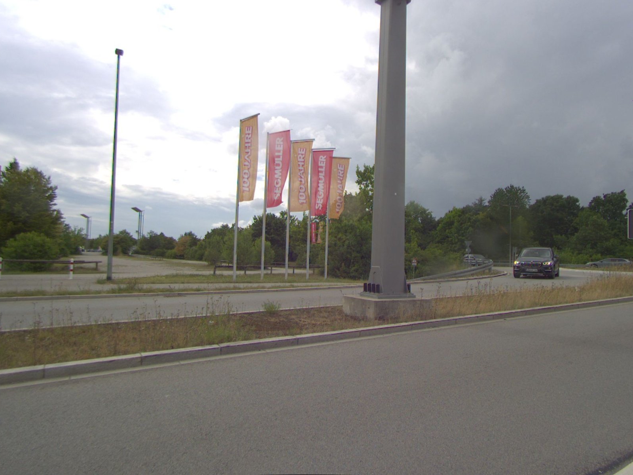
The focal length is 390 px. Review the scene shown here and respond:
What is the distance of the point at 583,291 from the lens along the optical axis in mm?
10541

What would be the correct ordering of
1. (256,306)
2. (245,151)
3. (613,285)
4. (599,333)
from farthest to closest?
(245,151), (613,285), (256,306), (599,333)

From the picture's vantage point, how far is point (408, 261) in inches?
1516

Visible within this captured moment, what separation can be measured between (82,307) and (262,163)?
1468cm

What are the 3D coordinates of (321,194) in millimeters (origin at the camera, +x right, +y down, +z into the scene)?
(276, -2596, 24327)

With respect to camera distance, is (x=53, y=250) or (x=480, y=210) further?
(x=480, y=210)

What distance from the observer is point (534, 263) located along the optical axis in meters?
20.3

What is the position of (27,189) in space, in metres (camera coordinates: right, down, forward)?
(-24.49, -3.92, 32.47)

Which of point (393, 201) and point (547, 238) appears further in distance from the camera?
point (547, 238)

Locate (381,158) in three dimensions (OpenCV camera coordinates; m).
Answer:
(1.30, -1.51, 7.77)

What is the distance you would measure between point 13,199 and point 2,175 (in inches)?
79.9

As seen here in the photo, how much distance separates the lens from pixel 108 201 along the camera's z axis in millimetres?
14098

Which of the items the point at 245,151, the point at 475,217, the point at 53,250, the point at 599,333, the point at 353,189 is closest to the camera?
the point at 599,333

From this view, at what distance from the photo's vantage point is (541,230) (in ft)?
245

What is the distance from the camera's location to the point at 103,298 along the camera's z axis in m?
9.25

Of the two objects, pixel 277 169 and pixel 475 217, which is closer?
pixel 277 169

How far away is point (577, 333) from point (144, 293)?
10.1 meters

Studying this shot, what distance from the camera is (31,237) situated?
24.7m

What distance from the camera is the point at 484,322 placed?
7.07m

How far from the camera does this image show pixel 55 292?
9.79 meters

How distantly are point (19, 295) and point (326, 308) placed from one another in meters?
7.57

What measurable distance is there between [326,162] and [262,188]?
504cm

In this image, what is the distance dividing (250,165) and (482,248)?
6112 cm
